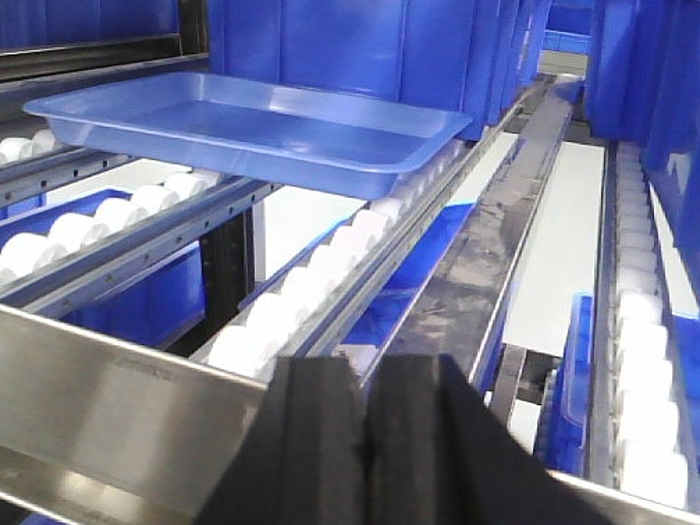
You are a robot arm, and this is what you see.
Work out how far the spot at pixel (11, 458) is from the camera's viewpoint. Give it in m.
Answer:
0.318 m
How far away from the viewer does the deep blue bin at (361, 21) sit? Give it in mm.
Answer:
684 mm
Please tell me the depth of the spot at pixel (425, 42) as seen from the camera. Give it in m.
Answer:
0.672 m
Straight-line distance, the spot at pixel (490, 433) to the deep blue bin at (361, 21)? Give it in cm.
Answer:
65.1 cm
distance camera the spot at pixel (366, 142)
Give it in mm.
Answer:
635 mm
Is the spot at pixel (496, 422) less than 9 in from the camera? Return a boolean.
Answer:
true
